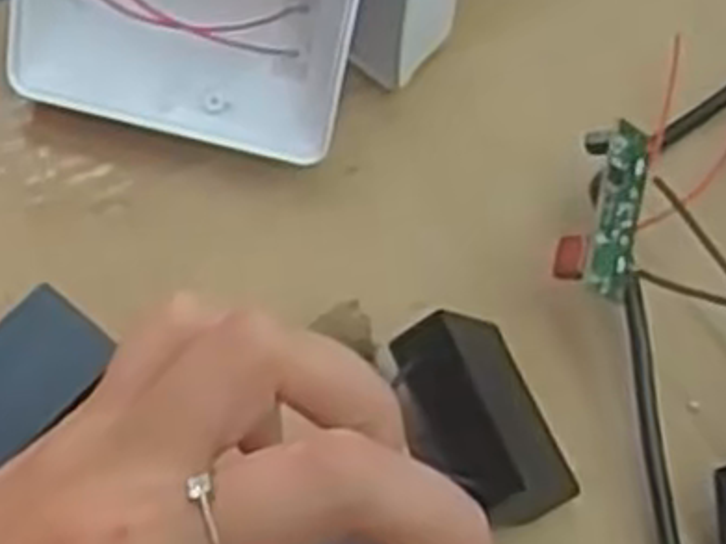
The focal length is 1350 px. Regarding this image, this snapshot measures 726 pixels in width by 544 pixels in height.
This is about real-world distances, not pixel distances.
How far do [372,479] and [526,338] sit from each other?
0.122 metres

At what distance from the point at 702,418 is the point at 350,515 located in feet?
0.460

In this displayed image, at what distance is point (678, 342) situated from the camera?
35.2cm

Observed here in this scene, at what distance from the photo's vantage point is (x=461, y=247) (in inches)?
14.22

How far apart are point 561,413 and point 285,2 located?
0.131 metres

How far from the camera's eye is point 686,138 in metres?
0.385

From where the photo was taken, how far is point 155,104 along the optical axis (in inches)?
14.39

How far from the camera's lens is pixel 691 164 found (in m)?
0.384

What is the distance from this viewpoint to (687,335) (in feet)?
1.158

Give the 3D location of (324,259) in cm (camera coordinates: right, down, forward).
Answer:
(-1.0, -0.4, 36.1)

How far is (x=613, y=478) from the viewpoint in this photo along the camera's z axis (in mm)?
338

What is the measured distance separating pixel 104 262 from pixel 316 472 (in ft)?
0.459

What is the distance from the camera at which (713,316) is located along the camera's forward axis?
35.5 cm

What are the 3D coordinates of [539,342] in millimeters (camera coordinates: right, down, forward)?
(45, 18, 352)

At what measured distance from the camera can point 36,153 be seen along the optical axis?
37.4 centimetres

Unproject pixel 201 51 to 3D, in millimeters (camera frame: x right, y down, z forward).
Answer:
(-44, -60, 367)
